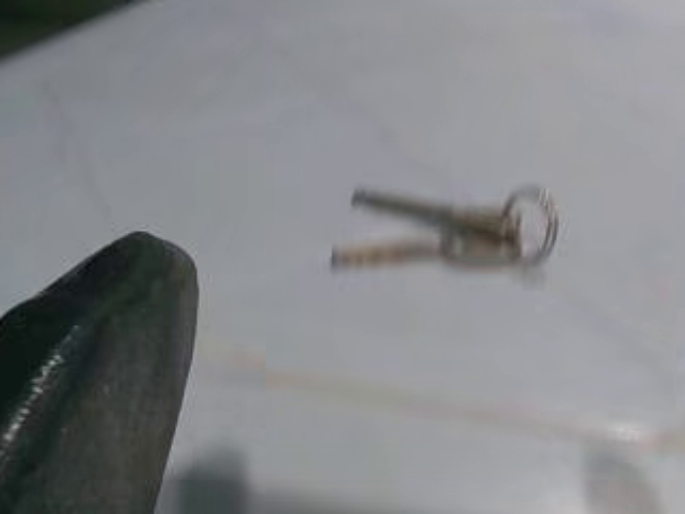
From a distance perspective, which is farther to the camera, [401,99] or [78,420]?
[401,99]

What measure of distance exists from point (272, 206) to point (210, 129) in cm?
7.9

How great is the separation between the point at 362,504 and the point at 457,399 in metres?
0.04

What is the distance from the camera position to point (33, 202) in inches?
11.78

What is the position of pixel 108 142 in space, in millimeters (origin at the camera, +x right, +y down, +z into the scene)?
(-92, -45, 345)

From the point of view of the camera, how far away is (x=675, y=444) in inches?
7.38

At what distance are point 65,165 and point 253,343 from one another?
5.45 inches

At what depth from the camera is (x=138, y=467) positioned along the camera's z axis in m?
0.09

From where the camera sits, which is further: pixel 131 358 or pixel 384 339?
pixel 384 339

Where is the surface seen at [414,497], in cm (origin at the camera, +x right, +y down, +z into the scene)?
(1.5, 5.0, 17.8)

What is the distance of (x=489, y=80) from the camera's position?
0.41 metres

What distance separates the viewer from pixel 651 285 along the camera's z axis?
243 mm

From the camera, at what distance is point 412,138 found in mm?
345

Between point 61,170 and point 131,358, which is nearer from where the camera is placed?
point 131,358

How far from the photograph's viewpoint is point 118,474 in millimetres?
79

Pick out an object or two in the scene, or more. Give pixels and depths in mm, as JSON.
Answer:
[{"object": "keys", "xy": [450, 228], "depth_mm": 274}]

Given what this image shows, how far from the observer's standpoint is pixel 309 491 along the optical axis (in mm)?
183

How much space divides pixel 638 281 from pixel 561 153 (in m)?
0.10
